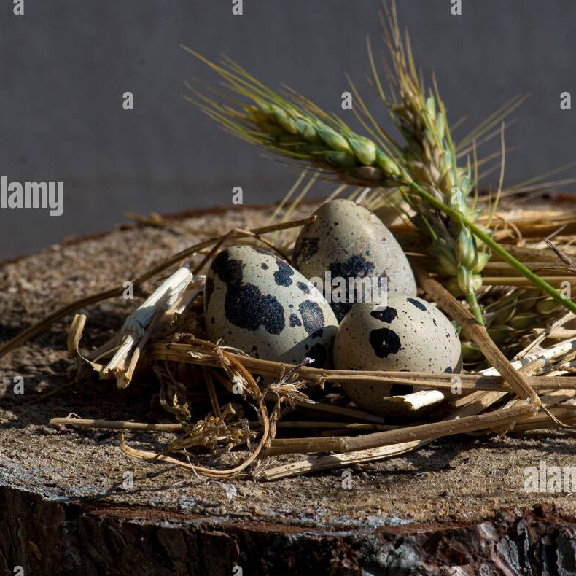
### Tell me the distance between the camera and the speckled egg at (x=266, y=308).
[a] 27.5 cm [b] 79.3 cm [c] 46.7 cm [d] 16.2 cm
[a] 27.5 cm

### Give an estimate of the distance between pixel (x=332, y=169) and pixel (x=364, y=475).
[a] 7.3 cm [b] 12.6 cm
[a] 7.3 cm

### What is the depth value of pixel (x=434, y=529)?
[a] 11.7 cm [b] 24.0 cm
[b] 24.0 cm

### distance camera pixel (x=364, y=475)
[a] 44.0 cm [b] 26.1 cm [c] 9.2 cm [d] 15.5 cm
[b] 26.1 cm

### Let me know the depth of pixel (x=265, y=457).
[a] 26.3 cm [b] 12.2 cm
[a] 26.3 cm

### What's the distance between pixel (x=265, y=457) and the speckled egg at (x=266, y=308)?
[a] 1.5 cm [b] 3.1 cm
[b] 3.1 cm

